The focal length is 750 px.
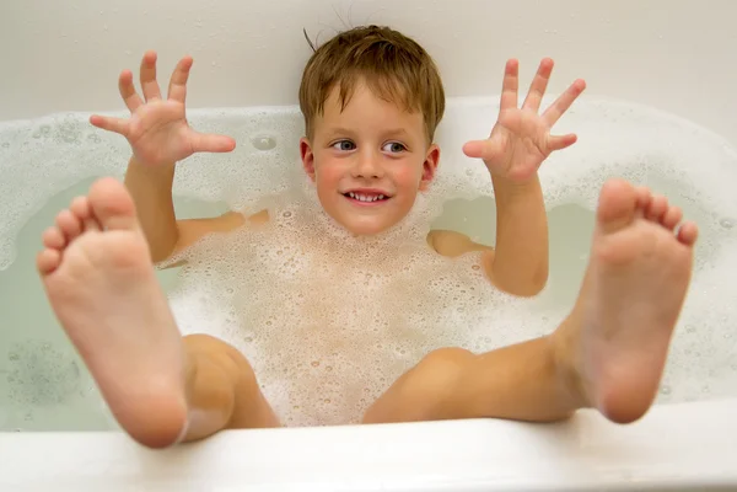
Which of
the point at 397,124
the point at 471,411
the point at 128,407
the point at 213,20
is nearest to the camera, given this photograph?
the point at 128,407

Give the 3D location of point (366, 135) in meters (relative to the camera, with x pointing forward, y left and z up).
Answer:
(1.05, 0.00, 0.15)

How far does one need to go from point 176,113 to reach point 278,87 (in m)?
0.37

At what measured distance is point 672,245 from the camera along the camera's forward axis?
0.63 metres

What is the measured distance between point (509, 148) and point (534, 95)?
0.26ft

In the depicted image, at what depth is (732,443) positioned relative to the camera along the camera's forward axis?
669mm

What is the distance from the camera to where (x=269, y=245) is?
1.17 meters

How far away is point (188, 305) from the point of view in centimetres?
109

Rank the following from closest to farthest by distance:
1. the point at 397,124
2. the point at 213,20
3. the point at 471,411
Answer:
the point at 471,411
the point at 397,124
the point at 213,20

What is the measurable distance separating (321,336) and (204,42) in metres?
0.58

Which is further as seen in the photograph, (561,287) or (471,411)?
(561,287)

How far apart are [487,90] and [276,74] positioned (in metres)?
0.38

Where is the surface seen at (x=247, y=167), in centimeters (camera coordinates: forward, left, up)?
(130, 21, 13)

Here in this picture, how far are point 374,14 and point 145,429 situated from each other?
87cm

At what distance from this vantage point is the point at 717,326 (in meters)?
1.07

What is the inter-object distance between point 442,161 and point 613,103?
14.3 inches

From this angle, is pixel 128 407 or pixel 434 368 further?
pixel 434 368

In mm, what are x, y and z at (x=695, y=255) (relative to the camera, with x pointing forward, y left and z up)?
(1190, -519, -15)

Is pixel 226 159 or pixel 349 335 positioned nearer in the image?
pixel 349 335

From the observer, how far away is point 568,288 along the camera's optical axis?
116 centimetres

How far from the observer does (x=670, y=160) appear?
4.40ft

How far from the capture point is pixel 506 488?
0.64 metres

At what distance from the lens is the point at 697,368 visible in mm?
1006
